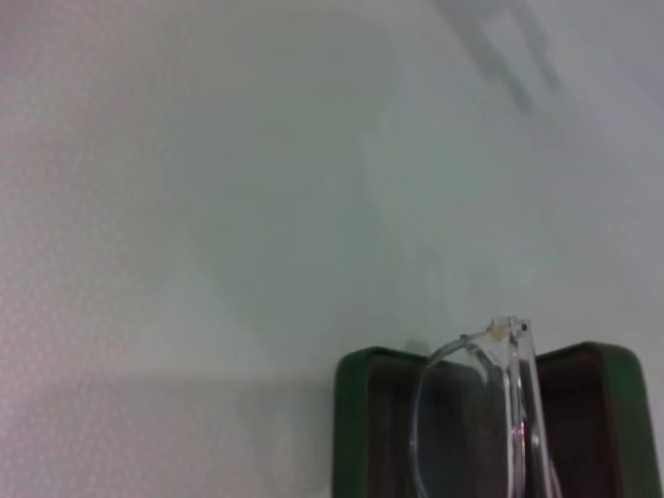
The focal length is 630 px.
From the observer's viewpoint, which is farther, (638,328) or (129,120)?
(638,328)

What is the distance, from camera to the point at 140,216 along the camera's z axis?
193 mm

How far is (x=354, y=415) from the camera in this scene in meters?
0.212

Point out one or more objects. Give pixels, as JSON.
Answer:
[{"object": "clear glasses", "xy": [488, 416]}]

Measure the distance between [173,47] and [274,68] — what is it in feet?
0.140

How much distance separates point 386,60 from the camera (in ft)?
0.980

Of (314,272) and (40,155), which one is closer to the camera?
(40,155)

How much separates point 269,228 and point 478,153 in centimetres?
14.7

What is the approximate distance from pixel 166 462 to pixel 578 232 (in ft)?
0.907

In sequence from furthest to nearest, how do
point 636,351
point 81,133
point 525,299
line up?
point 636,351
point 525,299
point 81,133

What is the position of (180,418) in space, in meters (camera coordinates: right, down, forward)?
(-0.046, 0.049, 0.183)

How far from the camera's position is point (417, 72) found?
1.024 feet

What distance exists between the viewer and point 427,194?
0.289 m

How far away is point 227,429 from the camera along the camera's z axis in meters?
0.191

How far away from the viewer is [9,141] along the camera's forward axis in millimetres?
175

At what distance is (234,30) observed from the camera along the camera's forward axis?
24.2 cm

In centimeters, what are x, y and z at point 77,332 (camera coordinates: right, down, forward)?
(-7.1, 2.2, 17.1)

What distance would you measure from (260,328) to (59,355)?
0.209 ft
